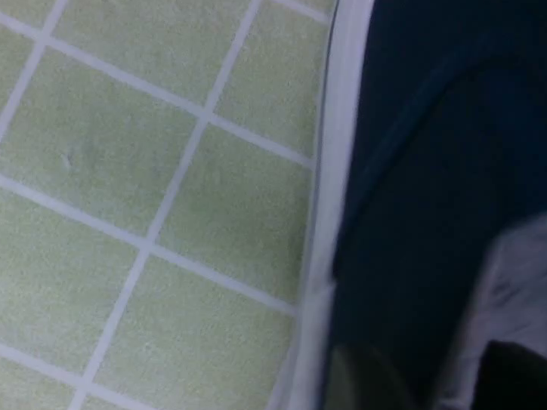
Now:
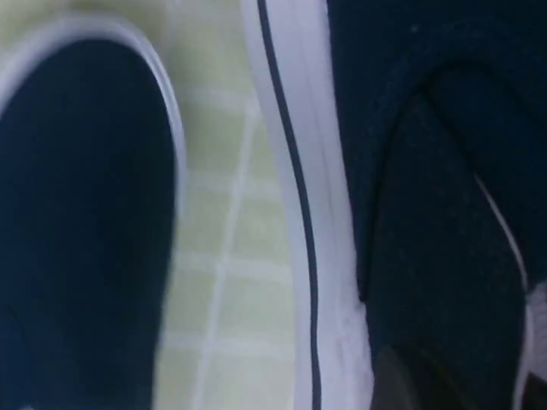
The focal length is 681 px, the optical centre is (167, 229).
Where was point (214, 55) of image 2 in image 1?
out of view
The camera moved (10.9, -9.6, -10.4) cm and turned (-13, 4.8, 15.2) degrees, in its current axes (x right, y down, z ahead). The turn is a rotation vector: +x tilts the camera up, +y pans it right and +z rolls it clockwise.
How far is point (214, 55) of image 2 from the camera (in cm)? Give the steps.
In image 1: out of view, so can't triangulate
Depth by eye: about 30.7 cm
